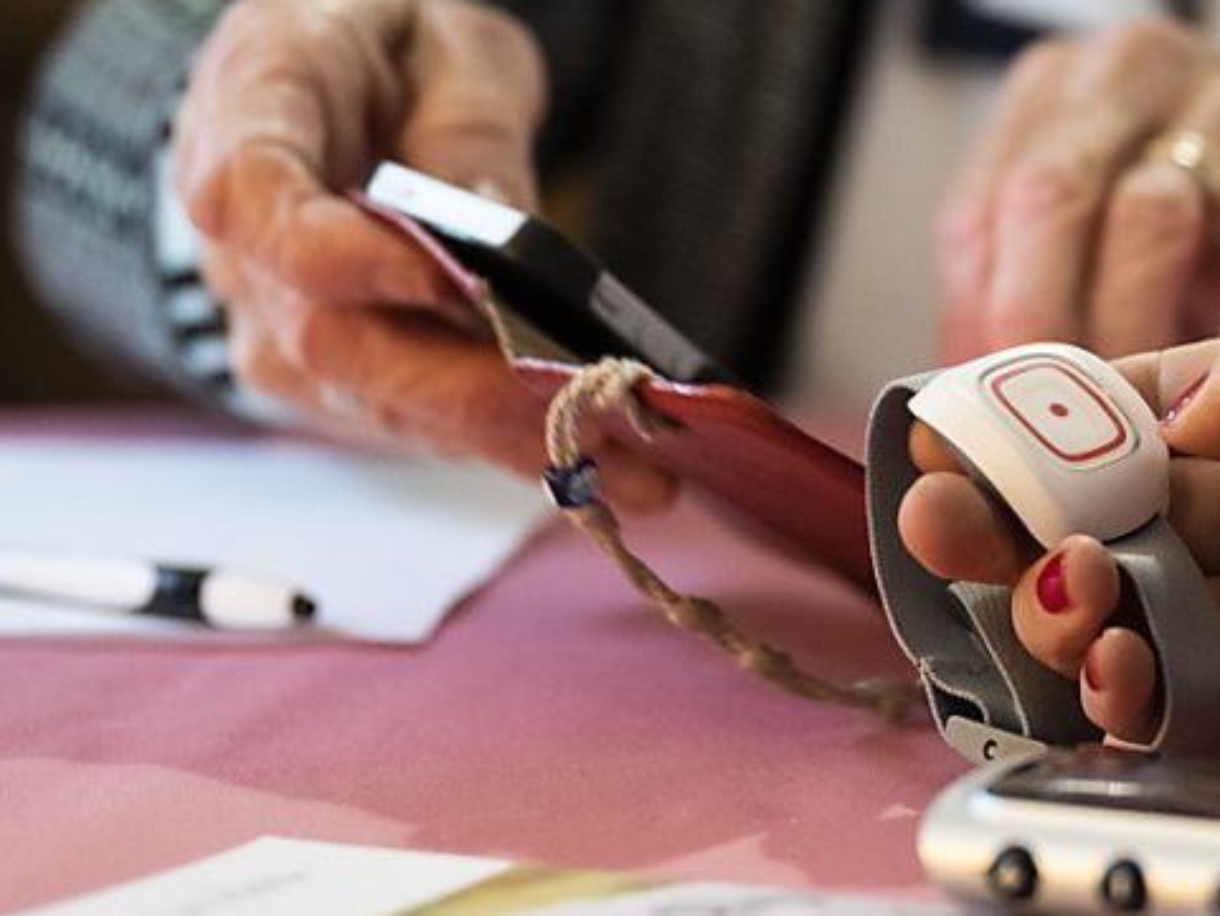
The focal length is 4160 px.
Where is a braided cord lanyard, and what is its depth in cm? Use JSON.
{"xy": [670, 600], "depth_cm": 84.7}
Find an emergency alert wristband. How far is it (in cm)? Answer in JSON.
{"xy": [1058, 496], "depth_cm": 74.7}
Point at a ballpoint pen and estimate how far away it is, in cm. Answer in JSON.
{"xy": [67, 577], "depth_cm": 91.8}
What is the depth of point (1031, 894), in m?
0.683
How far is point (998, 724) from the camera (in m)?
0.773
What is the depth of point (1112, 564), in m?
0.744
